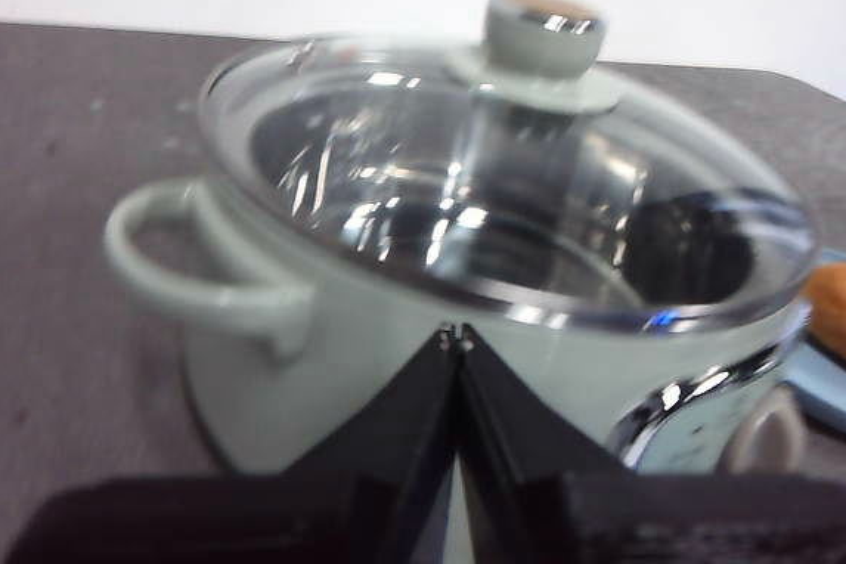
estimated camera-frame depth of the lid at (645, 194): 12.9in.
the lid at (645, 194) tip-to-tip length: 9.4in.
